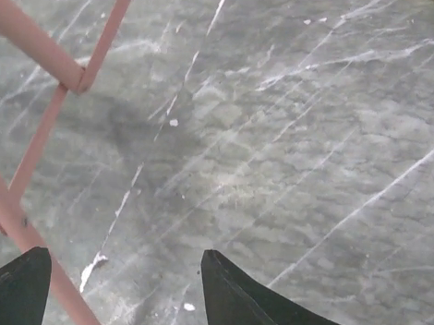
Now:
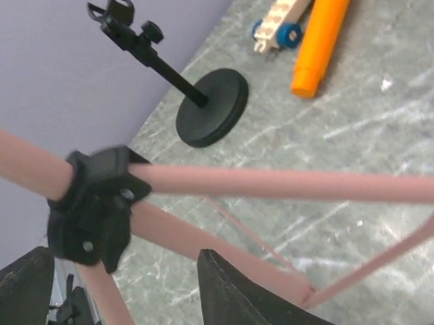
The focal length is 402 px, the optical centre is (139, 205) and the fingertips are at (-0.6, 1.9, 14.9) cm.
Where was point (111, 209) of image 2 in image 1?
out of view
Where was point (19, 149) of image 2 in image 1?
out of view
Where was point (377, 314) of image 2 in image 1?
[138, 80]
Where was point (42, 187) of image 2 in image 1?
out of view
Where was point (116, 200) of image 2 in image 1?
out of view
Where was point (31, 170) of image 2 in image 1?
out of view
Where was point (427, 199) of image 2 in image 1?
out of view
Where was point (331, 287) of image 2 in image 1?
[91, 62]
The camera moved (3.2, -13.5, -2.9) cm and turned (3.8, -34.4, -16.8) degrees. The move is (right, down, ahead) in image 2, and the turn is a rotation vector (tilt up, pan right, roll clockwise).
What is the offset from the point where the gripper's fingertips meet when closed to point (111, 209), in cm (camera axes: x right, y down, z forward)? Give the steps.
In image 1: out of view, so can't triangulate
Estimated depth ≈ 18.0 cm
Right of the camera = (x − centre x) × depth / focal length = (111 − 139) × 18.0 / 402 = -1.3 cm
Down from the camera = (y − centre y) × depth / focal length = (209 − 205) × 18.0 / 402 = 0.2 cm
Offset = (right, down, depth) − fingertips = (-1.3, 0.2, 18.0) − (-0.6, 1.9, 14.9) = (-0.7, -1.7, 3.1) cm
Between the fingers? no
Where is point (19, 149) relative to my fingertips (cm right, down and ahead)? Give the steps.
In image 1: out of view, so can't triangulate
Estimated depth ≈ 16.8 cm
Right of the camera = (x − centre x) × depth / focal length = (19 − 139) × 16.8 / 402 = -5.0 cm
Down from the camera = (y − centre y) × depth / focal length = (149 − 205) × 16.8 / 402 = -2.3 cm
Offset = (right, down, depth) − fingertips = (-5.0, -2.3, 16.8) − (-0.6, 1.9, 14.9) = (-4.4, -4.2, 1.9) cm
Between the fingers? no
